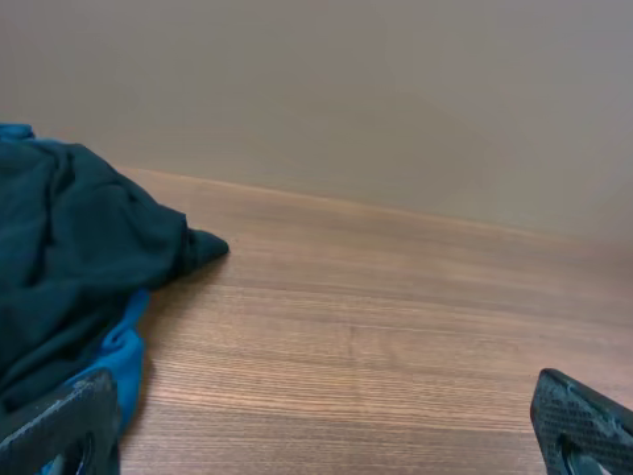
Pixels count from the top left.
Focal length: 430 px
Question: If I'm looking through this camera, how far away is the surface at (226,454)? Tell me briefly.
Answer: The camera depth at the surface at (226,454) is 264 millimeters.

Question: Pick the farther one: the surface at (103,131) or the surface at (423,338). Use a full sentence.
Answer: Out of the surface at (103,131) and the surface at (423,338), the one further from the camera is the surface at (103,131).

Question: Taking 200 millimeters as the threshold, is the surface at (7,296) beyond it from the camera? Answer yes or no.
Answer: Yes.

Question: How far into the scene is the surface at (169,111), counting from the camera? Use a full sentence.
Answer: The z-distance from the camera to the surface at (169,111) is 564 millimeters.

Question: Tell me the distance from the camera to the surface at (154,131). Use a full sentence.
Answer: Seen from the camera, the surface at (154,131) lies at a depth of 577 millimeters.

